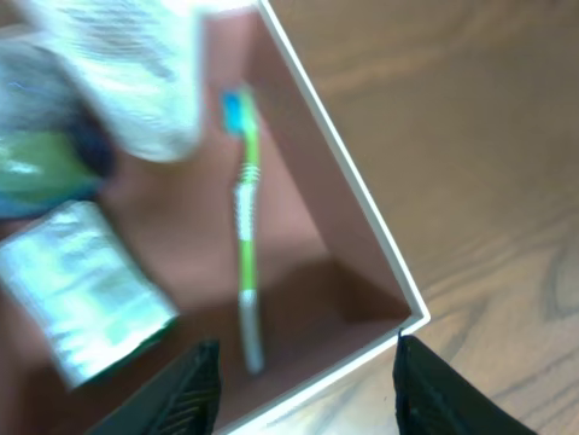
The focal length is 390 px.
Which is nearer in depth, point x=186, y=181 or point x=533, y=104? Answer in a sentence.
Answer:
In the comparison between point x=186, y=181 and point x=533, y=104, the closer to the camera is point x=186, y=181.
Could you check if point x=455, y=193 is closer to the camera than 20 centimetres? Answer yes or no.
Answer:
No
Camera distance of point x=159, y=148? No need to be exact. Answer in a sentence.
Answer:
Seen from the camera, point x=159, y=148 lies at a depth of 22 centimetres.
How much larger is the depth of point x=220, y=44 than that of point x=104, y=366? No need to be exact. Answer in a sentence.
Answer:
Along the viewing axis, point x=220, y=44 lies beyond point x=104, y=366 by 3 centimetres.
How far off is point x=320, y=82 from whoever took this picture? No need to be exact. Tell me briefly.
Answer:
The camera's distance to point x=320, y=82 comes out to 30 centimetres.
